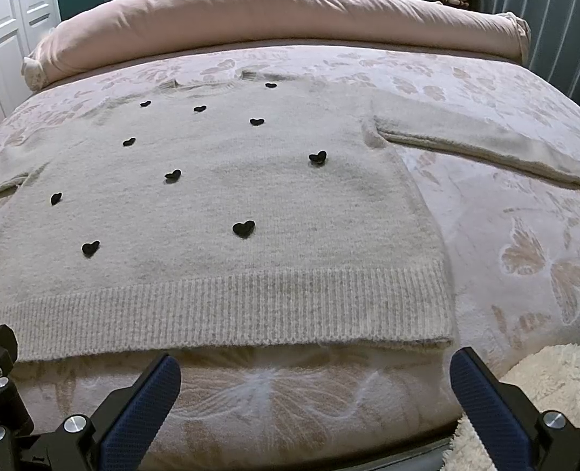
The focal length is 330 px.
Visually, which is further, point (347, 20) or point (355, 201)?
point (347, 20)

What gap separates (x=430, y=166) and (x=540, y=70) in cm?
163.1

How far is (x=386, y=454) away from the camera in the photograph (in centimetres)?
20.0

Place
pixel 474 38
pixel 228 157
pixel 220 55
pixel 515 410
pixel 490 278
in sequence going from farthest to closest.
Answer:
pixel 474 38 > pixel 220 55 > pixel 228 157 > pixel 490 278 > pixel 515 410

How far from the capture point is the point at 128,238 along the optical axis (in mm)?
268

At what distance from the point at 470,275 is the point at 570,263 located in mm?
155

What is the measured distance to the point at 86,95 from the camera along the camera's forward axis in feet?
2.00

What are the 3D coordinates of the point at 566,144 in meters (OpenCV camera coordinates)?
(0.572, -0.207, 0.500)

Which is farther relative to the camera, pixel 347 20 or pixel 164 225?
pixel 347 20

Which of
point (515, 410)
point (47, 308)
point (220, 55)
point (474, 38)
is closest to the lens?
point (515, 410)

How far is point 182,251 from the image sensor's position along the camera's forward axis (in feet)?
0.84

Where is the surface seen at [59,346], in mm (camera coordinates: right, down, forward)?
(-176, 80, 197)

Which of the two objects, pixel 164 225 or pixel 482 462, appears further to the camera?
pixel 164 225

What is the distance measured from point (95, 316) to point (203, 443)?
0.12 m

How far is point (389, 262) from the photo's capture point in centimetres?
24.2

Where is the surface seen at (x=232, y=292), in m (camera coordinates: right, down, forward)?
(-0.040, 0.039, 0.227)

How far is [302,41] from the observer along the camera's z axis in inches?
31.84

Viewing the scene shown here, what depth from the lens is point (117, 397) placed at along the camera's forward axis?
0.247 ft

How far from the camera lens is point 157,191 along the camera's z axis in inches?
12.31

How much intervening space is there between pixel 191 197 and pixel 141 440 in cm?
25.2

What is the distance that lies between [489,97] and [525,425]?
2.547 ft

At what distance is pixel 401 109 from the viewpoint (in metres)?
0.49

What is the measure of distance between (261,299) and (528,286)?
252 mm
